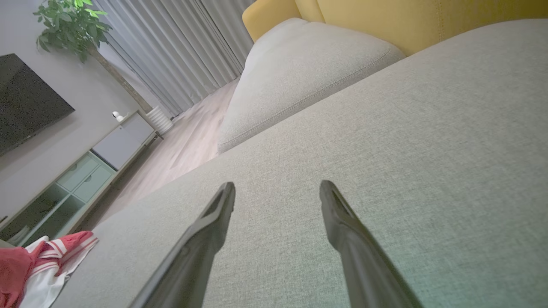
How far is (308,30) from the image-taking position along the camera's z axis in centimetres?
98.2

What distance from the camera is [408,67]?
0.305m

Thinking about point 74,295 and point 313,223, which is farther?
point 74,295

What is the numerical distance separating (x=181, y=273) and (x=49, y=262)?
1.811 ft

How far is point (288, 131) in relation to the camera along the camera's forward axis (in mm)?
333

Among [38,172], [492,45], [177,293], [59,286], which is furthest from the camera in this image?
[38,172]

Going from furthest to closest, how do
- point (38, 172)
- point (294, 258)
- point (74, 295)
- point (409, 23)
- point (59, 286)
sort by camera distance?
point (38, 172), point (409, 23), point (59, 286), point (74, 295), point (294, 258)

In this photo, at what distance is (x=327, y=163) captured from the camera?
0.741ft

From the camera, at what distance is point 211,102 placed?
3.054 meters

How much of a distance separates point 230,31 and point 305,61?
3179 mm

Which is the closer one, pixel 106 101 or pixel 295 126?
pixel 295 126

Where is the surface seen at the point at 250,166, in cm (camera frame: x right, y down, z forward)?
(-3.4, -0.7, 30.6)

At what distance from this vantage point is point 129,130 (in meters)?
2.501

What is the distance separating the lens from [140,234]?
1.114 ft

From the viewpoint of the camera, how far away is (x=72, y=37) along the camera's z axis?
7.725 feet

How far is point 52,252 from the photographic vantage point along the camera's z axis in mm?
404

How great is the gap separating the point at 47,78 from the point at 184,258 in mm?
3363

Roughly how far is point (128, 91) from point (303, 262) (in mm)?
3752

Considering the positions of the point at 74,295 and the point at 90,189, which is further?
the point at 90,189

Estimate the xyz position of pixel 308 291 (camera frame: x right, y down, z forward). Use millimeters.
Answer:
(24, 85, 148)

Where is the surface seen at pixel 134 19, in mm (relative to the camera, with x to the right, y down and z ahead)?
(-2080, -2262, 3013)

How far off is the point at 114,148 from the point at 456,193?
279.8cm

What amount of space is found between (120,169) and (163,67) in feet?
6.891
